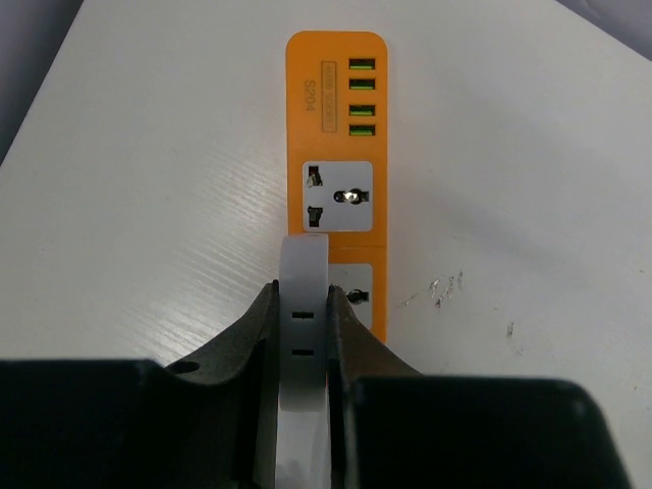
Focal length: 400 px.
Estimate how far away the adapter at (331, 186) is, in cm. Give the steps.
Physical size ≈ 4.9 cm
Edges: (288, 186), (386, 186)
Size in the image = 386 - 288 = 98 px
Depth = focal length * physical size / size in the image = 400 * 4.9 / 98 = 20.0 cm
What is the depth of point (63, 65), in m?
0.21
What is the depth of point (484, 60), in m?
0.22
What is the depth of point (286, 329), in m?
0.13
